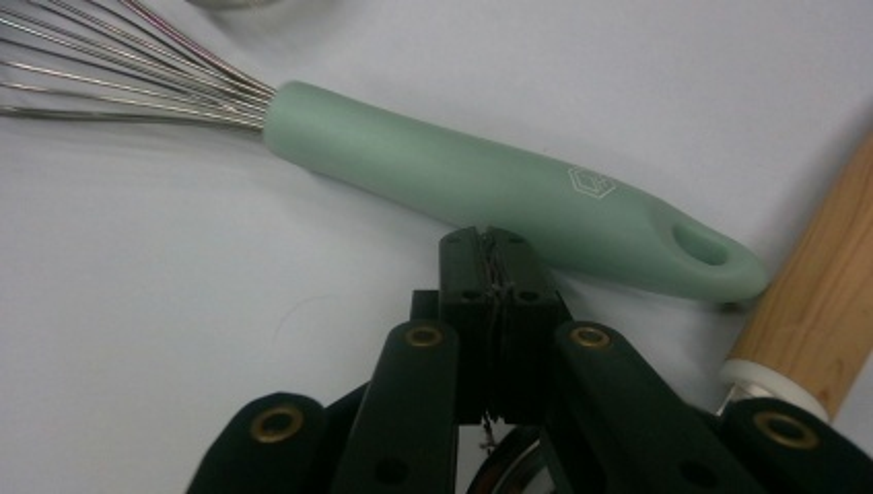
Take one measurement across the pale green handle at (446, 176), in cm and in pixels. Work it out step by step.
Real span ≈ 13.3 cm
Edge pixels: (265, 116), (764, 282)
Apparent span = √((764 - 265)² + (282 - 116)²) = 526 px
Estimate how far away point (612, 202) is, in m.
0.107
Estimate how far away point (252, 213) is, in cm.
13.5
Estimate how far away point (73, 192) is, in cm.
14.2
